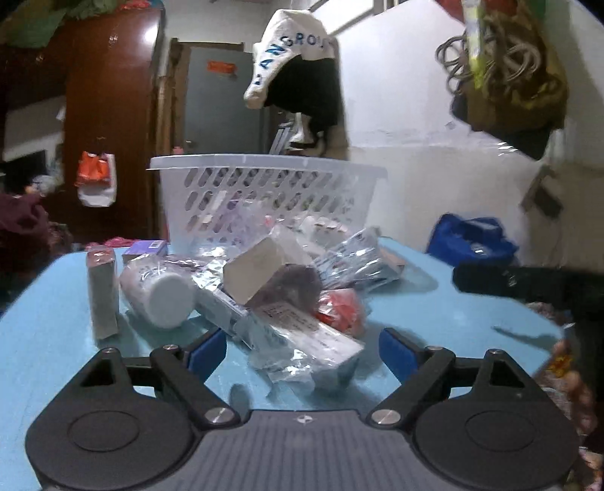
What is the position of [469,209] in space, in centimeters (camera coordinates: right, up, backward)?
(50.3, 17.5, -72.4)

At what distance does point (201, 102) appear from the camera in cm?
218.9

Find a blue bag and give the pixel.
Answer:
(472, 238)

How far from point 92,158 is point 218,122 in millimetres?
1229

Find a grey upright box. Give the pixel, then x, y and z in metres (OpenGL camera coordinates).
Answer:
(102, 291), at (-0.141, -0.016, -0.162)

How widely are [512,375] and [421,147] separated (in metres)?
0.981

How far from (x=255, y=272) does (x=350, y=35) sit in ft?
5.040

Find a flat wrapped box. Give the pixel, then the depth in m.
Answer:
[302, 336], 0.145 m

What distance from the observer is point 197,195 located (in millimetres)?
286

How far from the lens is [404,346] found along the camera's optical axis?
11.1cm

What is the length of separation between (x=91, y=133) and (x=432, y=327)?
2.582m

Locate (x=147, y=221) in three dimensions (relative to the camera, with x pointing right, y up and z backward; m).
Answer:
(-1.307, 0.398, -2.104)

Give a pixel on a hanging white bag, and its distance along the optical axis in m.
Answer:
(291, 49), 1.012 m

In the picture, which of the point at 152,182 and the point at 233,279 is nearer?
the point at 233,279

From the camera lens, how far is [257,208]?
0.305 metres

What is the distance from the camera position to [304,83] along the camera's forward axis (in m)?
1.149

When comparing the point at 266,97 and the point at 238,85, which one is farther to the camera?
the point at 238,85

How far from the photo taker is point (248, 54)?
216.7 centimetres

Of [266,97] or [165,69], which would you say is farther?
[165,69]

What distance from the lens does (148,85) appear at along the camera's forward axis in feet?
5.540

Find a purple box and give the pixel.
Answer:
[147, 247]

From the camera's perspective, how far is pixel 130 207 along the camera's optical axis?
199.5 centimetres

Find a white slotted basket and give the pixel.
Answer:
(268,196)
